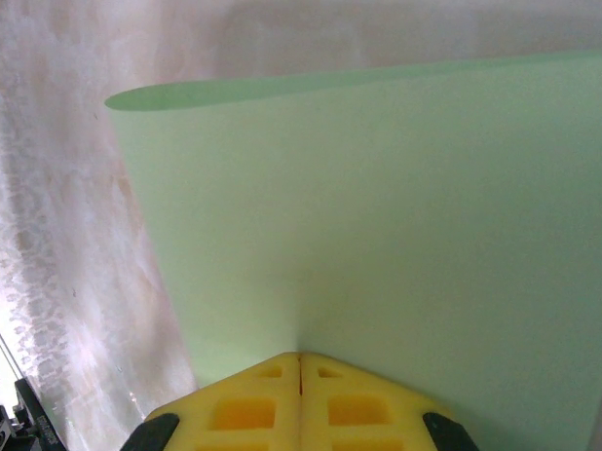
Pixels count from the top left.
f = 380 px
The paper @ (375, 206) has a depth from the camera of three inches.
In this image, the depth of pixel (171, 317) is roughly five inches.
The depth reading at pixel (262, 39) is three inches.
